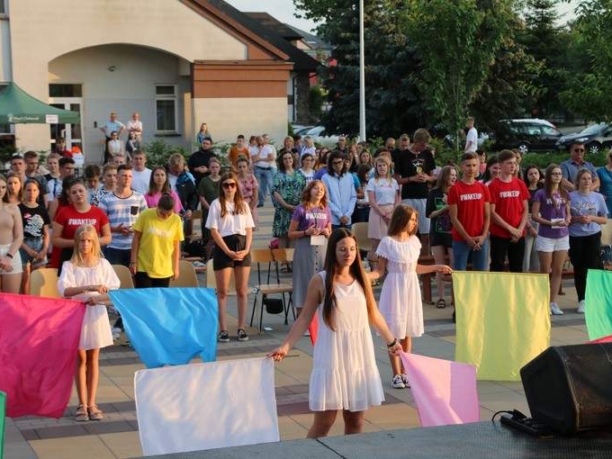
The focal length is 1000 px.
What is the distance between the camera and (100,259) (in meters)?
9.38

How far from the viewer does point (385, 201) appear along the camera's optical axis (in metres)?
14.8

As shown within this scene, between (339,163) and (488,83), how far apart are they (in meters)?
31.1

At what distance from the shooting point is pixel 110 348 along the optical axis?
11.8m

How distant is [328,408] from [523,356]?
325 centimetres

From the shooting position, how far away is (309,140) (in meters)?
29.2

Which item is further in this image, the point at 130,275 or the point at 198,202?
the point at 198,202

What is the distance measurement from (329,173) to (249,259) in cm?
302

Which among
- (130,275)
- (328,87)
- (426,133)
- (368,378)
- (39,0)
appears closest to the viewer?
(368,378)

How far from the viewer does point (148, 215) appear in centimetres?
1128

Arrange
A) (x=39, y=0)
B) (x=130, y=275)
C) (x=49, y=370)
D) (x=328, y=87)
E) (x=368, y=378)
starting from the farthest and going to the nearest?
(x=328, y=87) → (x=39, y=0) → (x=130, y=275) → (x=49, y=370) → (x=368, y=378)

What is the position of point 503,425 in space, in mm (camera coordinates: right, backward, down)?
(1082, -5476, 1073)

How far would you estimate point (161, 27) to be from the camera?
3466 centimetres

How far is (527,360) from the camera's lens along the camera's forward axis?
32.0 feet

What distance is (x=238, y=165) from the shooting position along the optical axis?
15743 mm

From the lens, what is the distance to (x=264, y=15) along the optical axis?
72.4m

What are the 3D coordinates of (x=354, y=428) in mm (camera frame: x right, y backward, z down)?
(355, -7379, 1472)

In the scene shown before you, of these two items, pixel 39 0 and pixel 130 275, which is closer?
pixel 130 275

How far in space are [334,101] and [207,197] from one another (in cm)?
3253

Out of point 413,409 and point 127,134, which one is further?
point 127,134

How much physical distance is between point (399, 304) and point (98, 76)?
28.0 m

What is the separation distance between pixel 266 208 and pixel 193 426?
2034cm

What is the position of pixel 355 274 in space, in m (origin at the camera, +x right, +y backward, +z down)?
(0.37, -7.53, 0.34)
